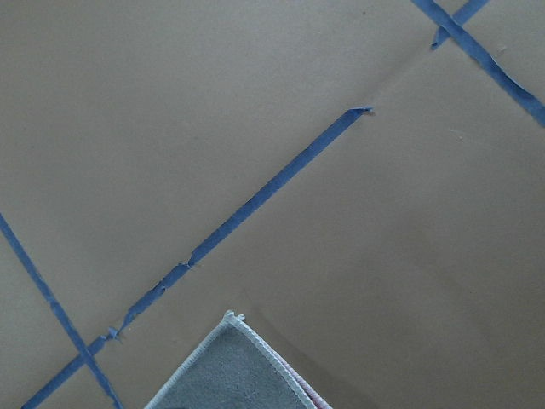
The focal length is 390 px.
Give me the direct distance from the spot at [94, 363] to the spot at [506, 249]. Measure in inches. about 13.6 inches
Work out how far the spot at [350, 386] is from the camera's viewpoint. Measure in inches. about 11.4 inches
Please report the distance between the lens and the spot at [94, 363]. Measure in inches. about 13.7 inches
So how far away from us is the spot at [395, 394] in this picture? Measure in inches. about 11.1 inches
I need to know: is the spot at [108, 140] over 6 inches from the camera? yes
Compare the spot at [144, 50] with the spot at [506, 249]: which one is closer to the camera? the spot at [506, 249]
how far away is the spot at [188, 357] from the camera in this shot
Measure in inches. about 12.8 inches
